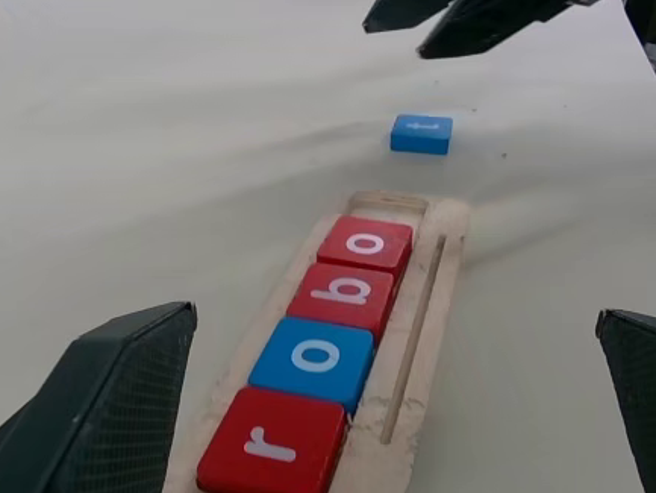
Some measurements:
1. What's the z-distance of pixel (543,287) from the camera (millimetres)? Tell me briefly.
Pixel (543,287) sits about 235 mm away.
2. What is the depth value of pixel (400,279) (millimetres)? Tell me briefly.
That's 220 mm.
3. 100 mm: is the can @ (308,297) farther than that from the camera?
I can't spot any can.
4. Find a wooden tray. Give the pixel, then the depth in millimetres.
(387,423), 161 mm
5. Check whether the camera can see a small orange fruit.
no
